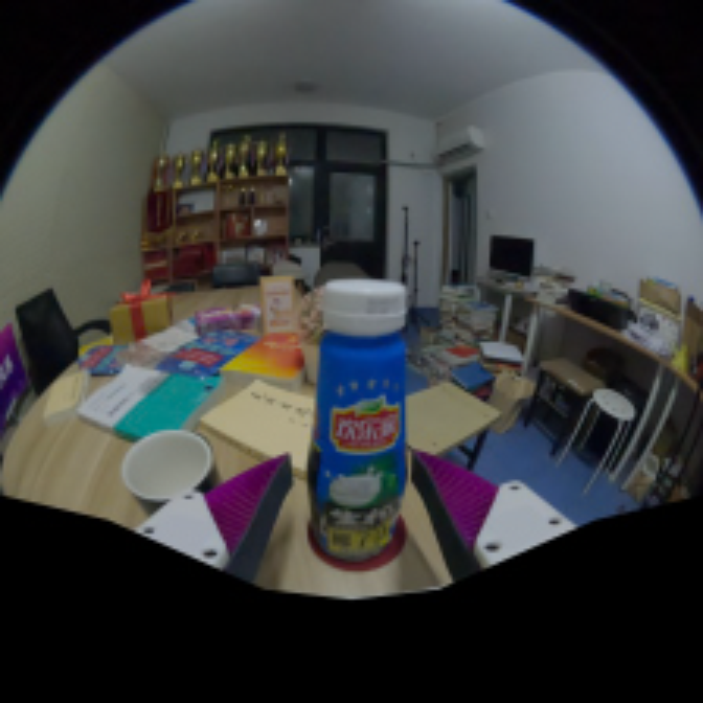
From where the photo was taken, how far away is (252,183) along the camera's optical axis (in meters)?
2.623

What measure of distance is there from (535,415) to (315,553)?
2.009m

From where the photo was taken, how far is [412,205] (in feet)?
10.866

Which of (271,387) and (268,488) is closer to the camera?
(268,488)

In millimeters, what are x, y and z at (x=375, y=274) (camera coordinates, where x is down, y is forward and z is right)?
(-1007, 3566, 291)

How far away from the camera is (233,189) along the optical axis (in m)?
2.590

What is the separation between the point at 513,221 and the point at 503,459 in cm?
209.5

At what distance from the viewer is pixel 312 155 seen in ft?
9.108

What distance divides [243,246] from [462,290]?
2423mm

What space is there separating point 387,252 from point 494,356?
7.409 feet

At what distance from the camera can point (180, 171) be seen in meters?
2.186

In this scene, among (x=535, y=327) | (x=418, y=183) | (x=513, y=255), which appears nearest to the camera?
(x=535, y=327)

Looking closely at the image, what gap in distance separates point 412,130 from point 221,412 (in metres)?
4.198

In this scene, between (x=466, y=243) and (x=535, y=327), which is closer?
(x=535, y=327)

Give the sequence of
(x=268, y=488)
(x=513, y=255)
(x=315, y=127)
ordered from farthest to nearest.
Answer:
1. (x=315, y=127)
2. (x=513, y=255)
3. (x=268, y=488)

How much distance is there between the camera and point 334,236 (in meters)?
3.252

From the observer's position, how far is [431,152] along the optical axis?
9.993 ft

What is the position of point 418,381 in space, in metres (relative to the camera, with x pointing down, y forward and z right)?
(0.254, 2.171, 0.532)

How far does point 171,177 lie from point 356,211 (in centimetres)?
246.4

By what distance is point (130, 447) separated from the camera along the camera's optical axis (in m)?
0.246

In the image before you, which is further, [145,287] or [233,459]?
[145,287]

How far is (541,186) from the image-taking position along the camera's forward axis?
5.104ft

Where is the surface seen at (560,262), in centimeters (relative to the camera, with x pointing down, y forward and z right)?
(-68.6, 158.8, 161.5)
